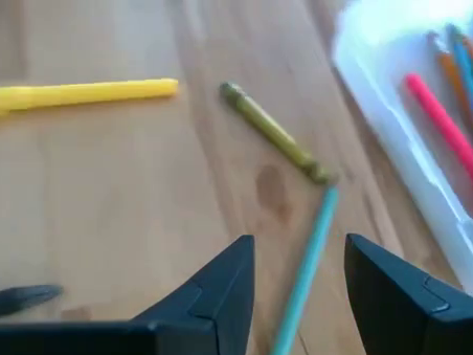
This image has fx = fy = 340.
1. Ignoring horizontal offset, is the teal pencil at column 307, row 271 down or up from the pink pen at column 469, row 157 in the frame?
down
2. Across the image, toward the pink pen at column 469, row 157, which way does the teal pencil at column 307, row 271 need to go? Left or right?
right
